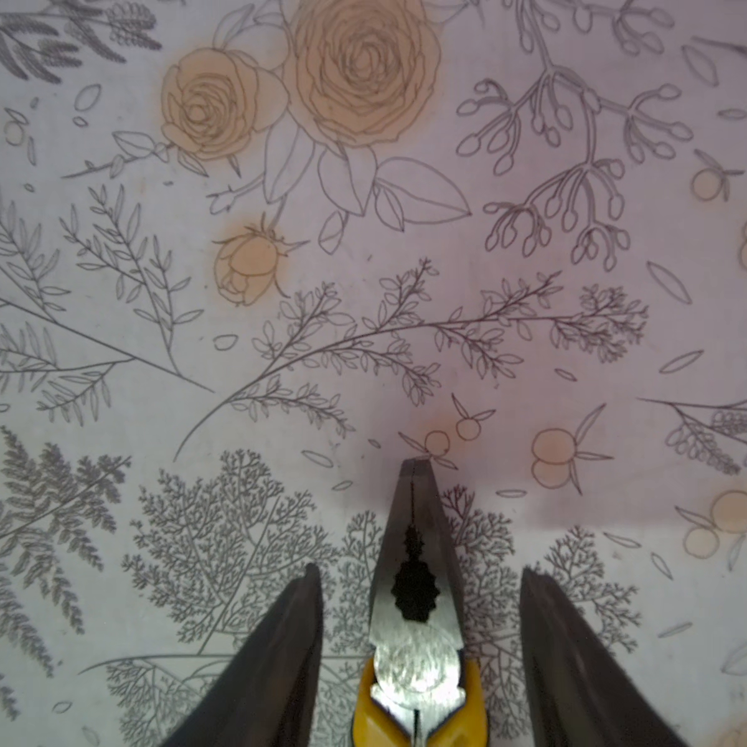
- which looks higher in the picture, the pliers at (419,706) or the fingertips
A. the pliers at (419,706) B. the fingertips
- B
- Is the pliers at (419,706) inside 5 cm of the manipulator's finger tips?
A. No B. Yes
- B
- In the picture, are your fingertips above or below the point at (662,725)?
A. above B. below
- A
